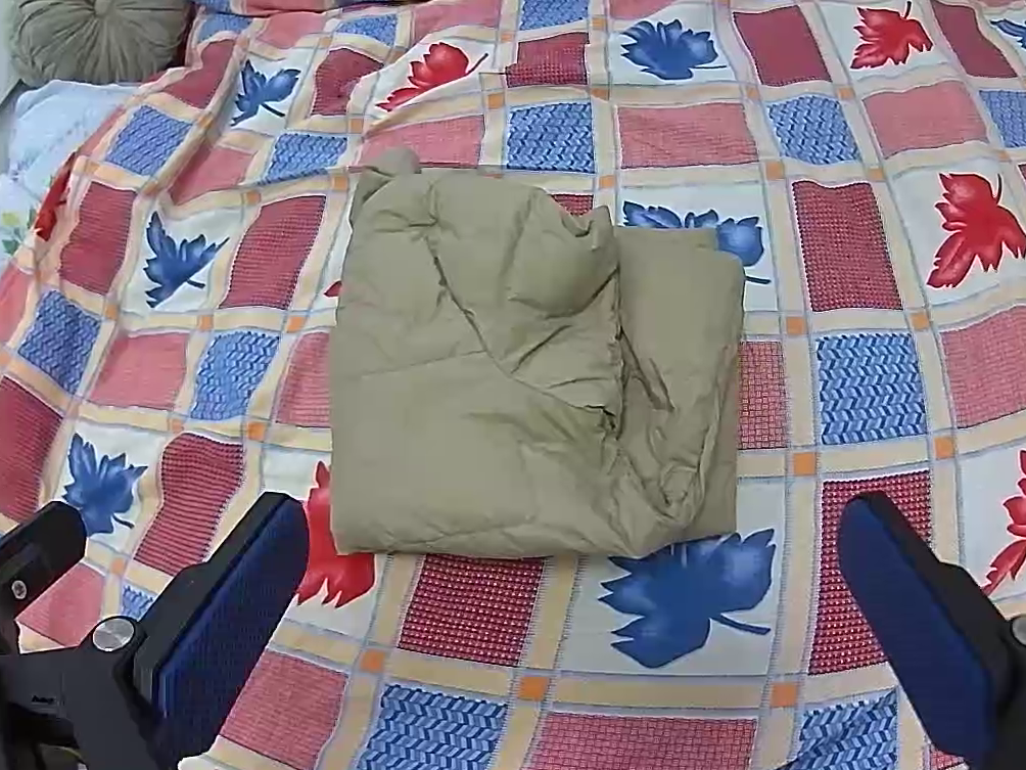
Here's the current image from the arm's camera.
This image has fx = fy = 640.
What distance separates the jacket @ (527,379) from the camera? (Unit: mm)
Around 423 millimeters
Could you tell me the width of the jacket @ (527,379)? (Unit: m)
Around 0.311 meters
